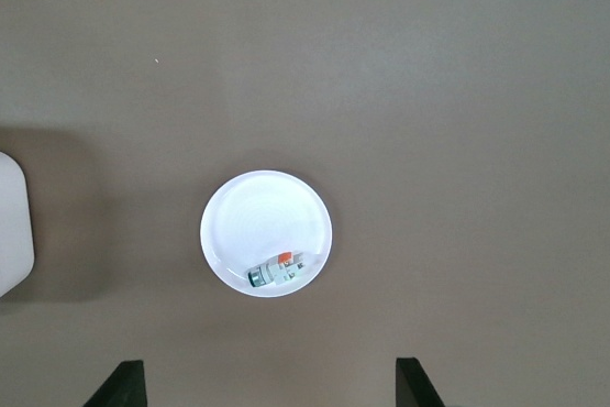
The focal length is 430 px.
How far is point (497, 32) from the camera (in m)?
0.553
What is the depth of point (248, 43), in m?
0.558
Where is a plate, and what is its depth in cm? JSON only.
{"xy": [266, 215], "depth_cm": 60.2}
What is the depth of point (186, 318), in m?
0.643
